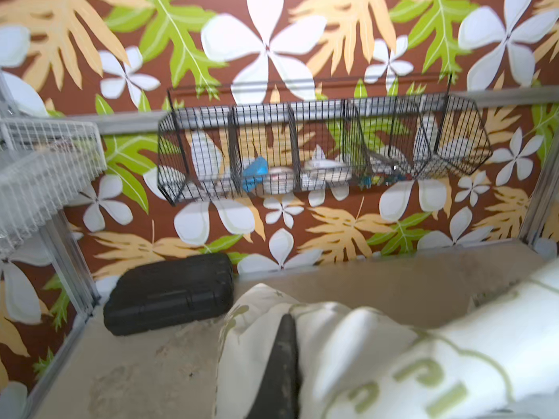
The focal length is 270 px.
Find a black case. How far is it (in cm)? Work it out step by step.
Location: (168, 293)
Endpoints: (161, 262), (174, 324)
Apparent size = √((174 − 161)² + (324 − 262)²) = 63 px
Physical size ≈ 14.0 cm
Depth = focal length × physical size / apparent size = 270 × 14.0 / 63 = 60.0 cm
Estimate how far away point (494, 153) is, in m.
0.673
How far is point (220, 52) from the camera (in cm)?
49.0
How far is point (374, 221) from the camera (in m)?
0.705
